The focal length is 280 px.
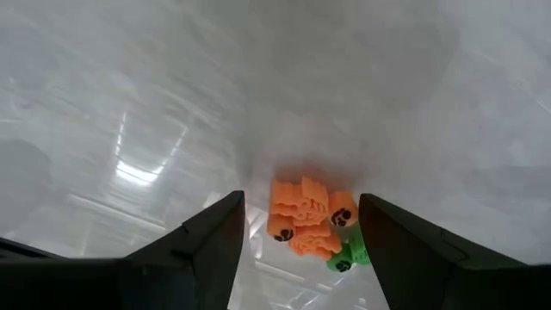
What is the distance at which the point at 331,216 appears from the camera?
113 millimetres

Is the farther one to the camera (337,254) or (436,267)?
(337,254)

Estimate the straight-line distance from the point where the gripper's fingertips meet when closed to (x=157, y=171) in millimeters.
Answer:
60

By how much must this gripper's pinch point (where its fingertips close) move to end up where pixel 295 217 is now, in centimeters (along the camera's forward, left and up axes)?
(0.2, 0.3, -0.6)

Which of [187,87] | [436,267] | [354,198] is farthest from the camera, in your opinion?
[354,198]

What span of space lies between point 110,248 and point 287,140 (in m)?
0.108

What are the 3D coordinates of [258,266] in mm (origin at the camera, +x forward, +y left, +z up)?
(155, 10, -62)

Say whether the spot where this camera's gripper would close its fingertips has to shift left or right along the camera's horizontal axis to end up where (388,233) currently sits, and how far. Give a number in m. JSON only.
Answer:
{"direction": "right", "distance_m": 0.023}

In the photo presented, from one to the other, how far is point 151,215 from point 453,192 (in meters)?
0.133

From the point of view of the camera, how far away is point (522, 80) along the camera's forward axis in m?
0.092

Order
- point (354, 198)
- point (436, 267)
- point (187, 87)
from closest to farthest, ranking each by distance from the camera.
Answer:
point (436, 267) < point (187, 87) < point (354, 198)

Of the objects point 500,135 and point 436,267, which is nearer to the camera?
point 436,267

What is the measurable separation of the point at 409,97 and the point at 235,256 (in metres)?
0.079

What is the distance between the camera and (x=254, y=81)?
9.0 centimetres

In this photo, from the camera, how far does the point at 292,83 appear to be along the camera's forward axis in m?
0.091

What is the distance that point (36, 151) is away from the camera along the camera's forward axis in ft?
0.346

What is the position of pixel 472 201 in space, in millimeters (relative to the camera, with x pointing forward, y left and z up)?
(123, -87, -20)

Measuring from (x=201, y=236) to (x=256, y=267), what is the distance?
0.319ft

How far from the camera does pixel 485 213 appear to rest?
127 millimetres

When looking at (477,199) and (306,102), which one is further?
(477,199)

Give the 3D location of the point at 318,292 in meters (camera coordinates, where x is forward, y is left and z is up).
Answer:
(0.171, -0.026, -0.084)

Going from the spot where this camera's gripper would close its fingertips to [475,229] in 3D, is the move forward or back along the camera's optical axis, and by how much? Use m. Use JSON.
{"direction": "forward", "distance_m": 0.024}

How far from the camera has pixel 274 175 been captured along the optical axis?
0.369 feet

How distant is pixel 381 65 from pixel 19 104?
4.82 inches

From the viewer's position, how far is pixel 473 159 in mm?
110

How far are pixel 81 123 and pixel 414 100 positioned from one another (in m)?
0.118

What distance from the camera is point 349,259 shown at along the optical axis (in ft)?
0.406
